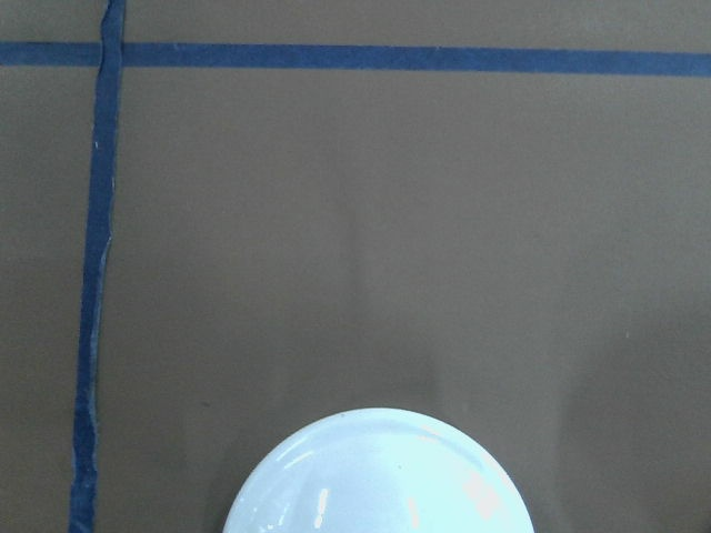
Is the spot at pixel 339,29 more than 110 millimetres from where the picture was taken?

Yes.

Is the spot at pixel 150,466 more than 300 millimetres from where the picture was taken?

No.

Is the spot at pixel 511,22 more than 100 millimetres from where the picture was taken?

Yes.

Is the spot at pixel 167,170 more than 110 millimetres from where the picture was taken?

Yes.

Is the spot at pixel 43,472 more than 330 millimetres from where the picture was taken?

No.

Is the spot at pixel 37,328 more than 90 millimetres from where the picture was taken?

Yes.

